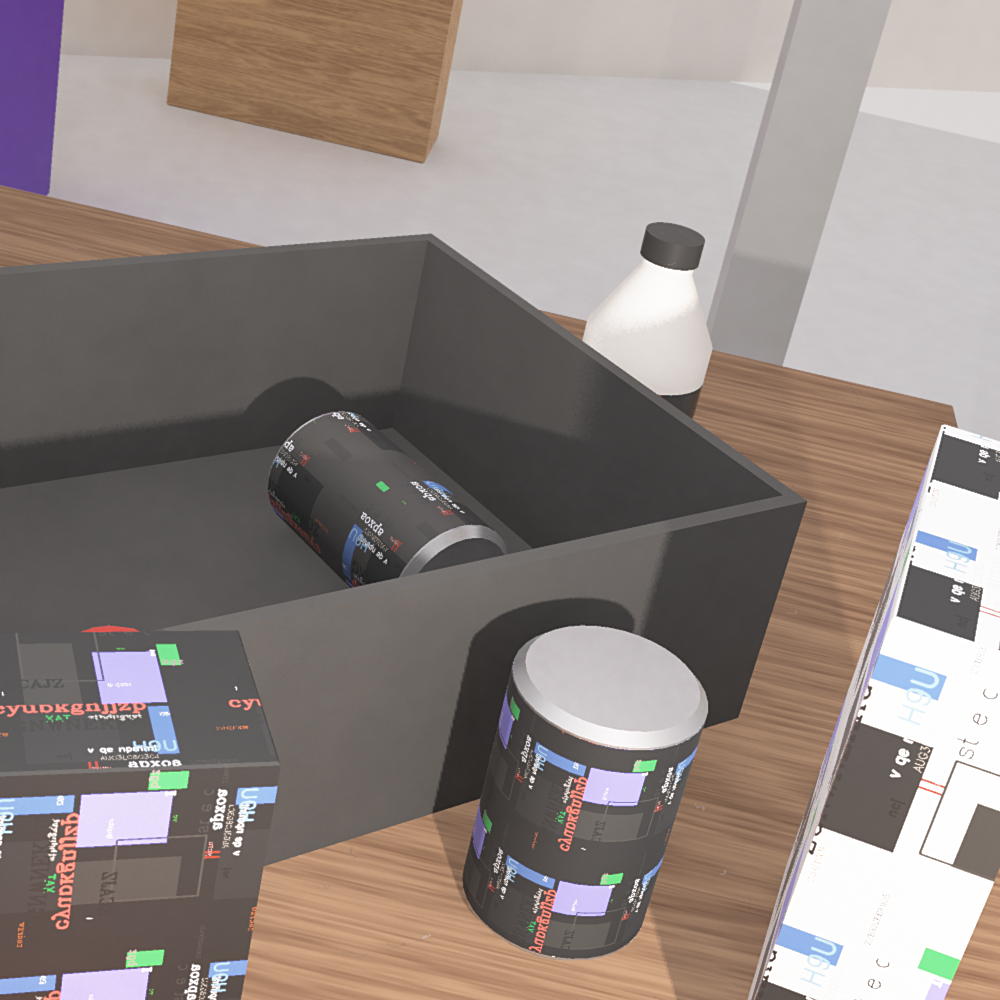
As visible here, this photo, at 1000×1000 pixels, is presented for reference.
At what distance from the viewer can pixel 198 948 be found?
0.525 metres

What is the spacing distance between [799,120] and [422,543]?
4.839 ft

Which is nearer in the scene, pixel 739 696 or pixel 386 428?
pixel 739 696

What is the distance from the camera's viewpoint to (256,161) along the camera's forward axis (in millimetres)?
3768

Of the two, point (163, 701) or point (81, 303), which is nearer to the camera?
point (163, 701)

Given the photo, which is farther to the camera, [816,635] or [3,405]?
[816,635]

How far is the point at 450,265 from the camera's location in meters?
0.970

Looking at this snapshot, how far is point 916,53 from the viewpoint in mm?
5367

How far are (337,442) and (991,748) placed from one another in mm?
417

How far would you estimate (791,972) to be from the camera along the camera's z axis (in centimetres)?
59.6

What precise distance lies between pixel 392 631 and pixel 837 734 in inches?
6.73

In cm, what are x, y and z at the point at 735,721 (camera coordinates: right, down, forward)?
(11.1, 10.5, 85.2)

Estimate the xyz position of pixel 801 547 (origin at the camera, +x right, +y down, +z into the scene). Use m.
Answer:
(0.170, 0.027, 1.015)

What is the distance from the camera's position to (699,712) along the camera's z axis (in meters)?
0.657

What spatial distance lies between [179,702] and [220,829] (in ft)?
0.125

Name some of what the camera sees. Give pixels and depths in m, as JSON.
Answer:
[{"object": "can", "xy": [582, 791], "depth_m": 0.644}]

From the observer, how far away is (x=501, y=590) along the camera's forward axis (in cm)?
70.3

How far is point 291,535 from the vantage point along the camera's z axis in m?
0.914
